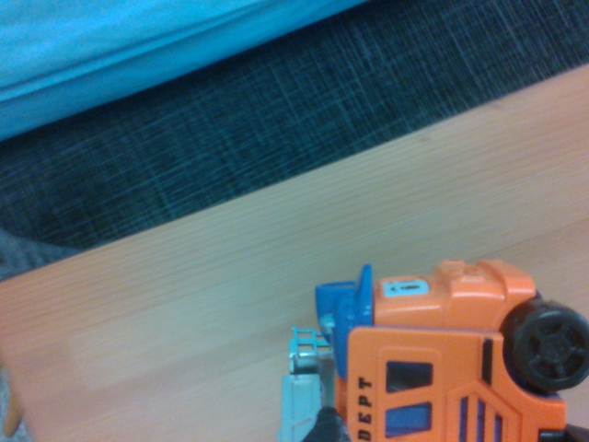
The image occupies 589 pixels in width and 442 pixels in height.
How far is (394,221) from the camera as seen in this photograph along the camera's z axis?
0.920 feet

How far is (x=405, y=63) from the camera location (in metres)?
0.800

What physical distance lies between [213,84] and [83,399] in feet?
1.916

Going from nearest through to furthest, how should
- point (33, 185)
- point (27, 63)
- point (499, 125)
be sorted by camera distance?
point (499, 125) < point (27, 63) < point (33, 185)

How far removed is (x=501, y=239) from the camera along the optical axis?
0.907 ft

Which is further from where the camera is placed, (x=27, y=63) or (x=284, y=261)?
(x=27, y=63)

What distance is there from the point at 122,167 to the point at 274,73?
0.252 m

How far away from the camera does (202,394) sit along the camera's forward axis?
27.8cm

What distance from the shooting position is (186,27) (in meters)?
0.532

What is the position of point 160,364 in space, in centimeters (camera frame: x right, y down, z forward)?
(-6.7, 7.4, 28.0)

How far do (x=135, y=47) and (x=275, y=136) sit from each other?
0.288 metres

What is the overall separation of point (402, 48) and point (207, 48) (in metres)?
0.333

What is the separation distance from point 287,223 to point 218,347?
0.233ft

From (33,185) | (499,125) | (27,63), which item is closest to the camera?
(499,125)

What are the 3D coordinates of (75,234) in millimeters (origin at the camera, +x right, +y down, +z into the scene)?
(-305, 26, 781)

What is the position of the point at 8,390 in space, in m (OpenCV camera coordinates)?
(-0.144, 0.088, 0.283)

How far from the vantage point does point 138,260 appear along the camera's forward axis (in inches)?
11.23

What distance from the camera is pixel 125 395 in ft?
0.918

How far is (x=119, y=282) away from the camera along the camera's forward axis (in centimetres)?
28.5

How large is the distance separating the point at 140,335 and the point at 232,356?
48 mm

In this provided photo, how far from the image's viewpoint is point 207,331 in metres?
0.281

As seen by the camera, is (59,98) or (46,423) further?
(59,98)

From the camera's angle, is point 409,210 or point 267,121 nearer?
point 409,210
